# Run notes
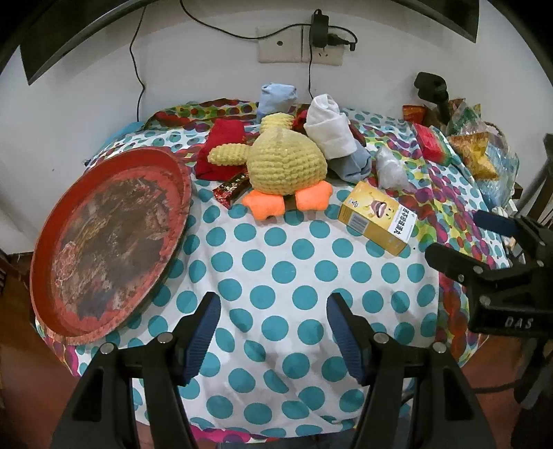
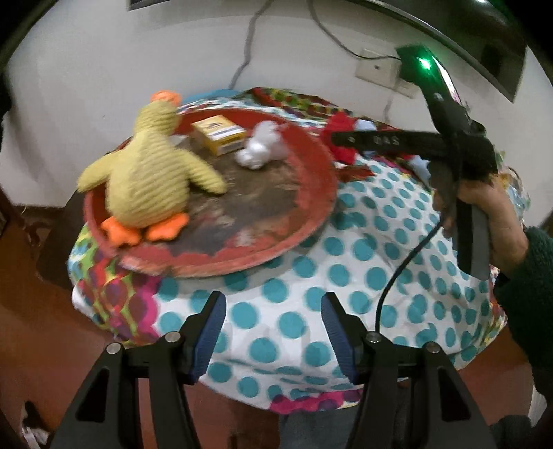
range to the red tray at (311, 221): 7.3 in
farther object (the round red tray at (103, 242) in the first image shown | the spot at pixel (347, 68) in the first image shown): The spot at pixel (347, 68) in the first image shown
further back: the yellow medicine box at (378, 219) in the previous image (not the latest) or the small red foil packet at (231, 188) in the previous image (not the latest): The small red foil packet
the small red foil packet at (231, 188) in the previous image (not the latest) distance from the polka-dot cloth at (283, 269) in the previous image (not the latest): 4.5 in
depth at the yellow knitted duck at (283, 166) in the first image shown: 8.0 in
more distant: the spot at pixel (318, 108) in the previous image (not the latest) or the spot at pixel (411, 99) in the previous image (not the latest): The spot at pixel (411, 99) in the previous image (not the latest)
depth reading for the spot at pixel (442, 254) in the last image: 9.0 in
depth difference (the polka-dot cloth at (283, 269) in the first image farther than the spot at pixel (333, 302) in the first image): 4.1 in
